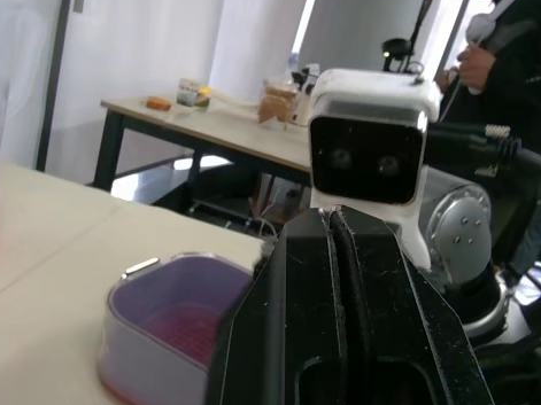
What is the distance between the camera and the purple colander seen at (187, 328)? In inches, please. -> 17
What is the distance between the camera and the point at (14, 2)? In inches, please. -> 17
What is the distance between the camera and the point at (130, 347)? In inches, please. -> 12
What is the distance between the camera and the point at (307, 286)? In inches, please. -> 3
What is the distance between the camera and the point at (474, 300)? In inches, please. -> 11
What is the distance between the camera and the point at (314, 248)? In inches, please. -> 3
